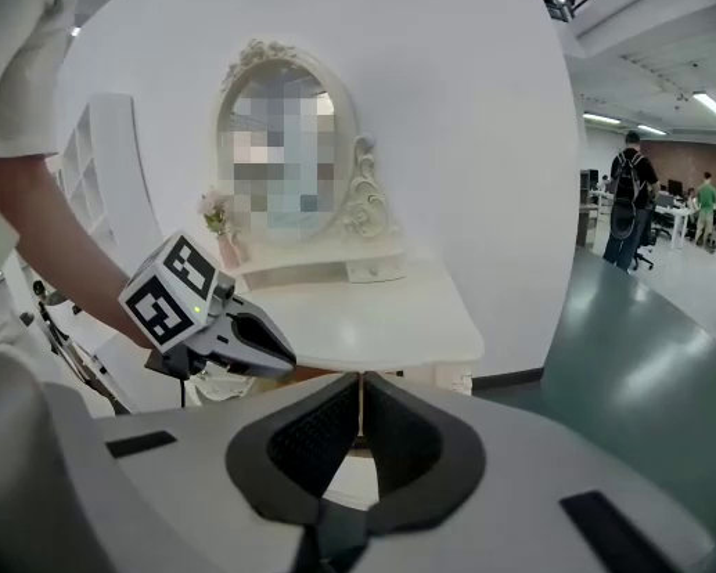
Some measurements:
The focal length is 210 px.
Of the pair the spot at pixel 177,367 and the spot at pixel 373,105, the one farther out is the spot at pixel 373,105.
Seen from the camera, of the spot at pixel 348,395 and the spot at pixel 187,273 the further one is the spot at pixel 187,273.
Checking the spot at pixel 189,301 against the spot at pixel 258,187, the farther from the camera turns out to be the spot at pixel 258,187.
